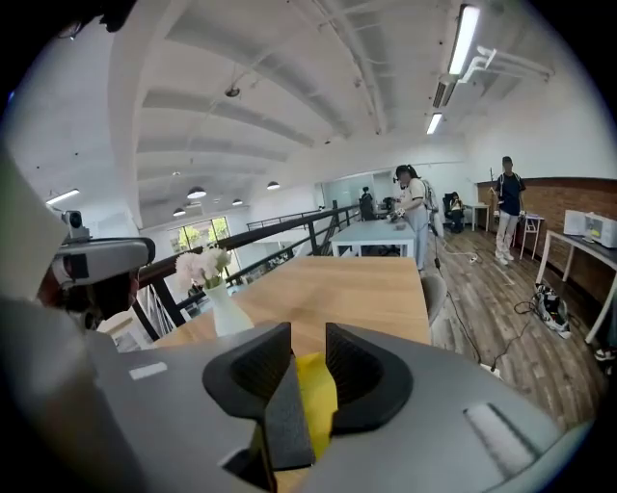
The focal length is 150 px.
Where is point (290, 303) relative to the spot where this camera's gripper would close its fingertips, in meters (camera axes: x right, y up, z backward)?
(-0.062, -0.152, -0.438)

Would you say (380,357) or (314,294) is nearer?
(380,357)

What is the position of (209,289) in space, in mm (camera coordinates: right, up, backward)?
(-229, -89, -296)

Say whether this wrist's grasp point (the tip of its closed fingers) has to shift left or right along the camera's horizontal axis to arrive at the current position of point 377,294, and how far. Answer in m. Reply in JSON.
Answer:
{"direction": "right", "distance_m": 0.259}

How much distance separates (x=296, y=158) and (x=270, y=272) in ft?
21.462

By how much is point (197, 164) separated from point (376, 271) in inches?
240.73

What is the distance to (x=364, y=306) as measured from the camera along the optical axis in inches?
17.66

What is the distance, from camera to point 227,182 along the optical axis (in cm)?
604.5

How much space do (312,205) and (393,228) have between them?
5.067 metres

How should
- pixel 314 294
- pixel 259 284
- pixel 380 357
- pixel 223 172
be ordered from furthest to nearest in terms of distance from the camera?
1. pixel 223 172
2. pixel 259 284
3. pixel 314 294
4. pixel 380 357

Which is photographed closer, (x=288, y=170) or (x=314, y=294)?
(x=314, y=294)

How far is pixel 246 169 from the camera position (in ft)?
18.052

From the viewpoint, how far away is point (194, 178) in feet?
15.294

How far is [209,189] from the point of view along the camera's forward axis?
5.527 m

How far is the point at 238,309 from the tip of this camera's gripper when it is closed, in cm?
32.4

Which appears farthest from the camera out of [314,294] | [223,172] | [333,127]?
[223,172]

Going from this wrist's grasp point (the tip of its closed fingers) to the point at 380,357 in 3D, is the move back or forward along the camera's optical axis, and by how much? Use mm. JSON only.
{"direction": "back", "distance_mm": 56}

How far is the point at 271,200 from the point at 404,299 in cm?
752.1

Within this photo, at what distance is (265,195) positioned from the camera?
23.243 feet

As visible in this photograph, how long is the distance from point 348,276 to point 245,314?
18.37 inches

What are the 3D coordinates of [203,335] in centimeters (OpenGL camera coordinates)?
(-37.0, -30.0, -40.9)

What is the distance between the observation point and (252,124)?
2.804 m

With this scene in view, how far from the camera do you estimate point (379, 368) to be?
4.7 cm

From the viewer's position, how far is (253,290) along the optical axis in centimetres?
69.7

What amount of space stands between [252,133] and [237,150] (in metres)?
0.863

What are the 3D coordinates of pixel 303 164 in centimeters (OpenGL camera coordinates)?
(-23.0, 378.1, -580.1)

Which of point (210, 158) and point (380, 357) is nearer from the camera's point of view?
point (380, 357)
